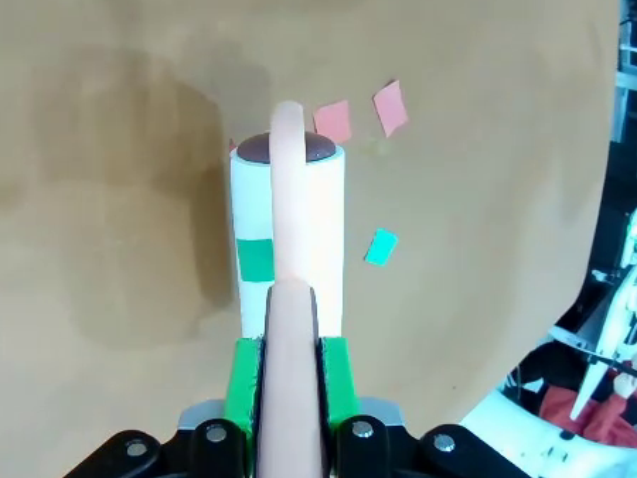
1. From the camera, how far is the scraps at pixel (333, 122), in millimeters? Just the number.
275
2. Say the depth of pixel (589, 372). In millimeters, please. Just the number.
1774
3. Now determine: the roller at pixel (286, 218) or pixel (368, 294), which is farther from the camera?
pixel (368, 294)
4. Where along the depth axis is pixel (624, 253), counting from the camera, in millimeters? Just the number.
1551
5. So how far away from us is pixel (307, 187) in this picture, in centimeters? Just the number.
15.7
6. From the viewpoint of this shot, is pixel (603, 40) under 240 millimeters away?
no
